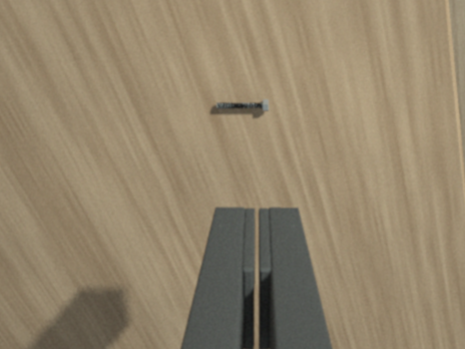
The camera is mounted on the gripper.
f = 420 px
To aim at the bolt located at (x=244, y=105), where should the TCP go, across and up or down?
Answer: 0.6 cm to the left, 1.3 cm up
To aim at the spot at pixel (x=434, y=321), where should the TCP go, across and up or down?
Answer: 9.7 cm to the right, 11.0 cm down
Along the gripper's pointing direction, how far is the fingertip plane from the spot at pixel (x=360, y=156)?
Answer: 8.0 cm
How far in front of the end effector tip, along its axis, is the bolt located at (x=244, y=105)?
Answer: 7.7 cm
What lateral correction lines the TCP up with the spot at pixel (x=360, y=156)?
Answer: 4.6 cm to the right
Please estimate the fingertips' distance from the spot at pixel (x=314, y=152).
Answer: 8.5 cm
What's the approach-axis offset to the spot at pixel (x=434, y=321) from the fingertips?
Answer: 8.1 cm
